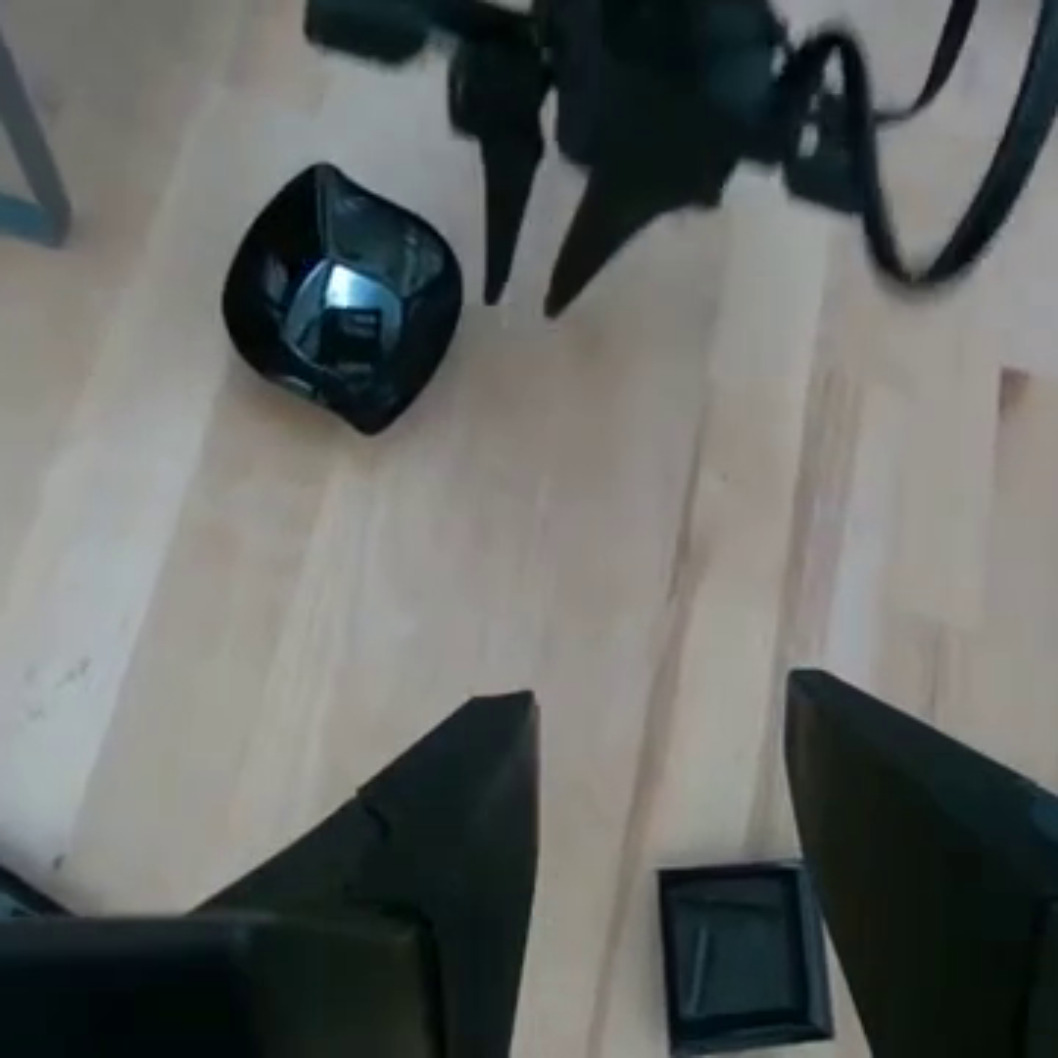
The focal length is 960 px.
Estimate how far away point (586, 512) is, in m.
0.377
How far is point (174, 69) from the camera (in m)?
0.387
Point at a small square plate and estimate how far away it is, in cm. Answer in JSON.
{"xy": [736, 956], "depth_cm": 34.1}
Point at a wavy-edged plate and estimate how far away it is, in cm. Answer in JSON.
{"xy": [342, 286], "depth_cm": 34.3}
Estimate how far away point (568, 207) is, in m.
0.412
